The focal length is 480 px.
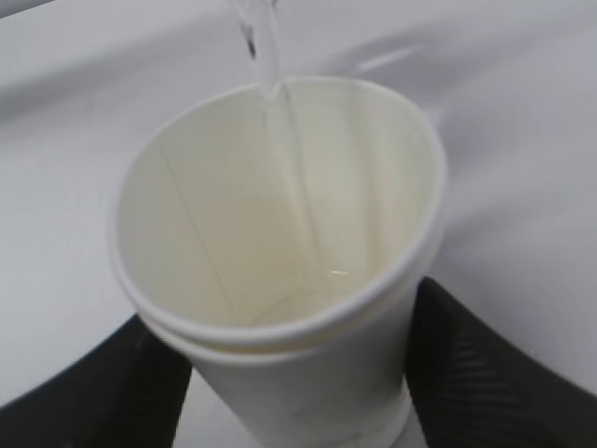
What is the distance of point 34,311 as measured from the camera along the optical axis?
220mm

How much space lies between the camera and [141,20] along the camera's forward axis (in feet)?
1.564

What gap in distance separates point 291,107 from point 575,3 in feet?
0.961

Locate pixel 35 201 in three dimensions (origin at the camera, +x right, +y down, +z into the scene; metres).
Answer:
(-0.153, -0.014, 0.283)

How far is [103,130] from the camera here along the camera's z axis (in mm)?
328

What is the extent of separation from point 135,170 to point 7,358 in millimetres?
143

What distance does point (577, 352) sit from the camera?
0.510ft

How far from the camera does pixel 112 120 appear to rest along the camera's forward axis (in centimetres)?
33.5

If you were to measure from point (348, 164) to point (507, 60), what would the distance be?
0.208 m

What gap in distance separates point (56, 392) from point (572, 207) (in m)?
0.196

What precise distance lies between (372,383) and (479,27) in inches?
11.56

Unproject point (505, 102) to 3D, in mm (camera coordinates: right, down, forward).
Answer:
(112, -66, 257)

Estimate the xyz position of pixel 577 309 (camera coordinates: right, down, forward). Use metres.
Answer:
(0.096, 0.029, 0.166)

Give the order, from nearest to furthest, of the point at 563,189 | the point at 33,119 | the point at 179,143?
the point at 179,143 < the point at 563,189 < the point at 33,119

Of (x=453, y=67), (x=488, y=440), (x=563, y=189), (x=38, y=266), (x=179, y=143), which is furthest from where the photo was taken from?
(x=453, y=67)

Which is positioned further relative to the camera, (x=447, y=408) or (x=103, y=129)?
(x=103, y=129)

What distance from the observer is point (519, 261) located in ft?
0.604

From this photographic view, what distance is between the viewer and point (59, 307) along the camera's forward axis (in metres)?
0.218

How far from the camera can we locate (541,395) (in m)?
0.072

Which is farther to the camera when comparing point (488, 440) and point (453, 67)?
point (453, 67)

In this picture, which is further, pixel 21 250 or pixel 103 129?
pixel 103 129

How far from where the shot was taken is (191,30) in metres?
0.427

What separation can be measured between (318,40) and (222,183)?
0.264 meters
